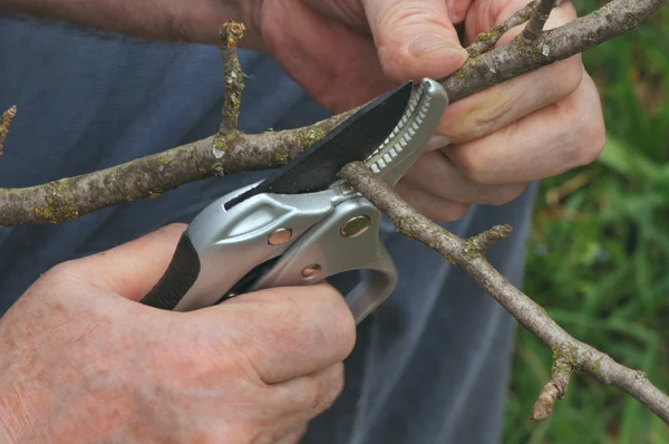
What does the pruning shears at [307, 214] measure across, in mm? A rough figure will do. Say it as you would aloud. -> Sixty-five millimetres.
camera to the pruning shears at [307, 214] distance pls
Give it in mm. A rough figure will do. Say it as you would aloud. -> Four hundred eighty-six millimetres.
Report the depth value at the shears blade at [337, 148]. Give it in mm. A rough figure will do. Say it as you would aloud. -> Four hundred eighty-five millimetres.
